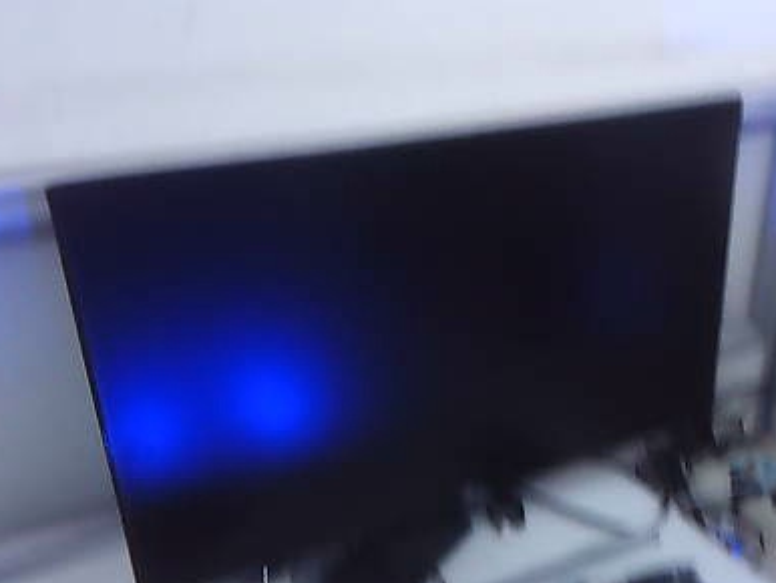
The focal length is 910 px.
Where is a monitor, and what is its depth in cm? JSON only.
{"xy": [330, 342], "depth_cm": 66.0}
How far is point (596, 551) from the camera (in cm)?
85.4
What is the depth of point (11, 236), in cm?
62.0
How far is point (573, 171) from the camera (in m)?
0.712
